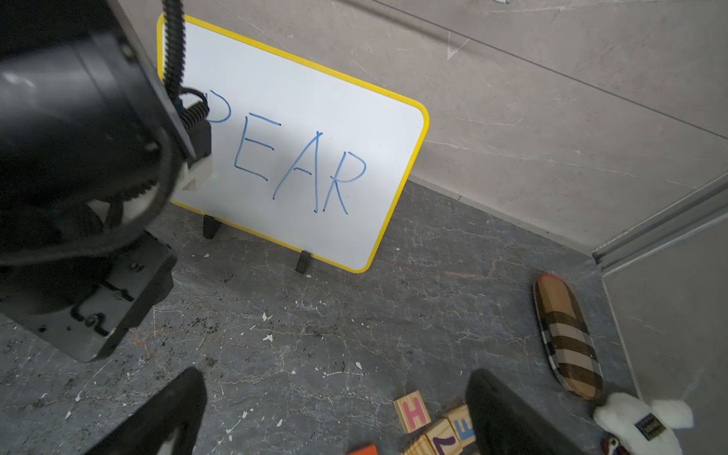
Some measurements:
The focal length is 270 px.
the spot at (493,226) camera distance = 535 mm
nearer item, the spot at (652,431) vs the spot at (307,47) = the spot at (652,431)
the spot at (497,221) depth estimate = 546 mm
range the spot at (438,20) to the spot at (307,47) = 210 mm
